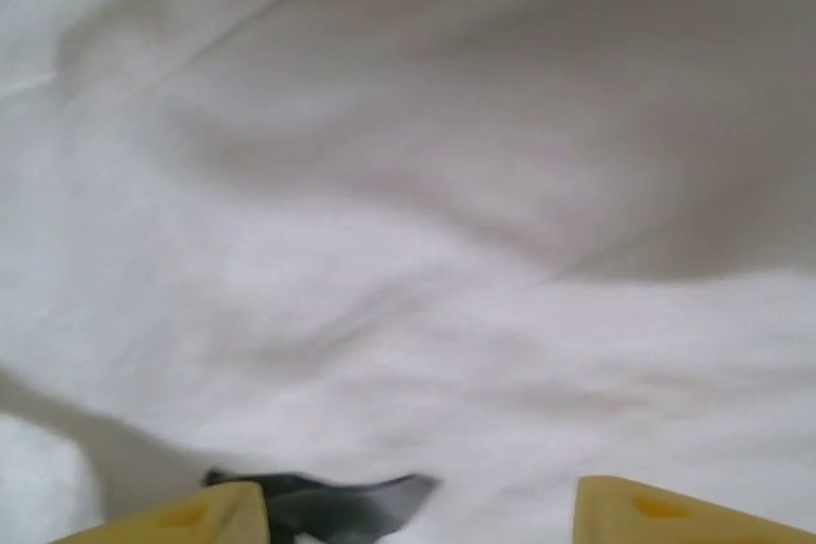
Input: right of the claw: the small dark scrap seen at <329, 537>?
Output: no
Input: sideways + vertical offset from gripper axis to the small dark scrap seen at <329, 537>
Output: The gripper should go 0.020 m left and 0.058 m down.
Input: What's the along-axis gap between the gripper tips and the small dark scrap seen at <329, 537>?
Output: The small dark scrap seen at <329, 537>: 0.047 m.
